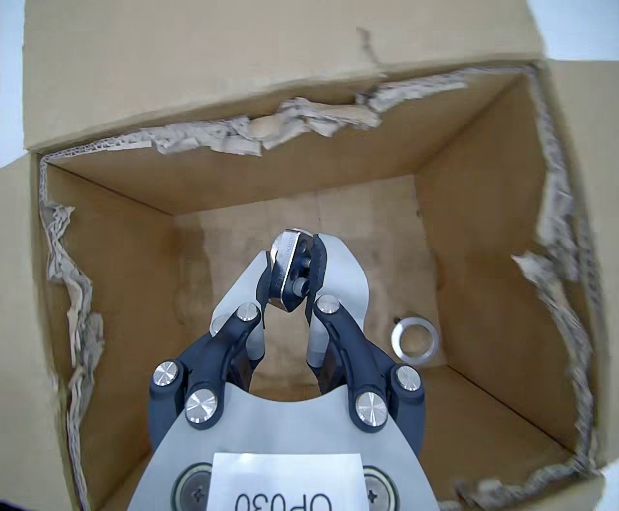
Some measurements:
**Question:** For this image, determine the depth of the spot at pixel (193, 220).
A. 329 mm
B. 1028 mm
C. 582 mm
D. 186 mm
**Answer:** C

**Question:** Give the depth of the spot at pixel (431, 291) relative to the camera.
A. 173 mm
B. 100 mm
C. 300 mm
D. 521 mm
**Answer:** D

**Question:** If I drew a straight line from the spot at pixel (193, 220) to the spot at pixel (431, 291), how long would it be?
A. 1445 mm
B. 932 mm
C. 601 mm
D. 2240 mm
**Answer:** C

